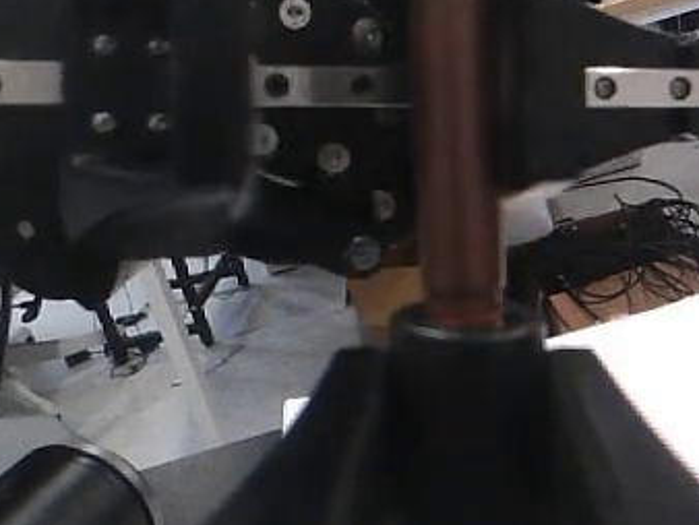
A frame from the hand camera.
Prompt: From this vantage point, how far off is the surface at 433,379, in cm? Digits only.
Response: 10.7

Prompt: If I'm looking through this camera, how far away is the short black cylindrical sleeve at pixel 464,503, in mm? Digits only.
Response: 107

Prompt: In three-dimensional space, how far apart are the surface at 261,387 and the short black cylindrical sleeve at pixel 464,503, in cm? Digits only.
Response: 225.8

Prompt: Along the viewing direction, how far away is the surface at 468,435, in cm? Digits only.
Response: 10.7

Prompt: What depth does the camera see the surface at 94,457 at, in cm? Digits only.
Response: 47.2

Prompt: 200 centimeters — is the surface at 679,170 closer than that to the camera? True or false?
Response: false

